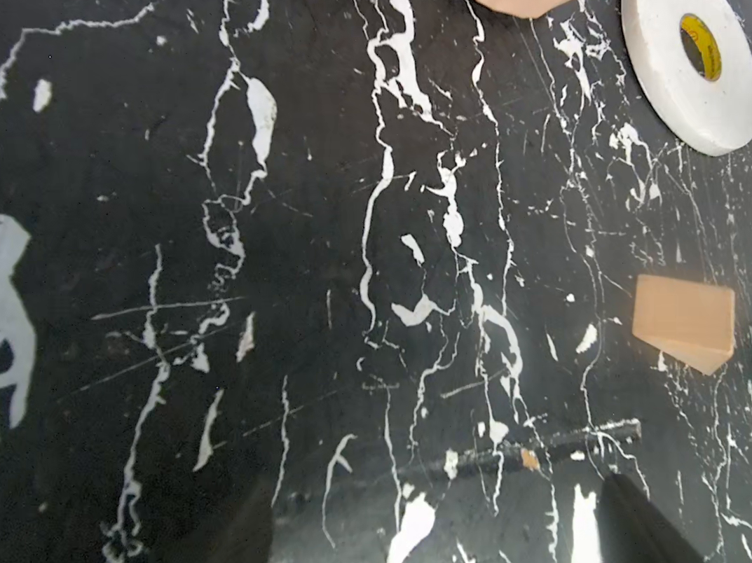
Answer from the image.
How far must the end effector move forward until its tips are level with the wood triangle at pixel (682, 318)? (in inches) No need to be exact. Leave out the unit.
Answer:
4
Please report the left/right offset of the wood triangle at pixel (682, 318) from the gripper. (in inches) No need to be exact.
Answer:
right: 4
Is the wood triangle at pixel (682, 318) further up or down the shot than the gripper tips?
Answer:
up
